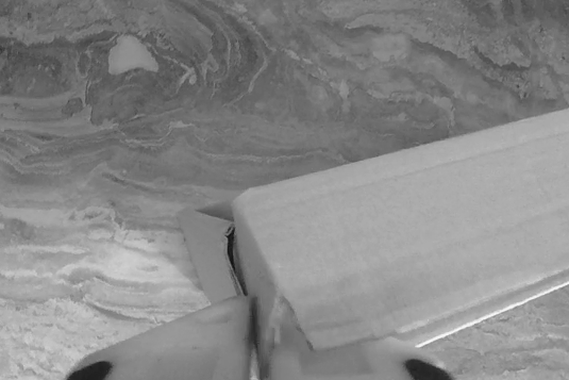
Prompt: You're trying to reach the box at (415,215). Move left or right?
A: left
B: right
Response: B: right

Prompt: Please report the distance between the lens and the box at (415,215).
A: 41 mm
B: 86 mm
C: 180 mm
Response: B: 86 mm

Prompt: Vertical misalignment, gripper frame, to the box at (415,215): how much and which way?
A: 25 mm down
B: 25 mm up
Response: B: 25 mm up

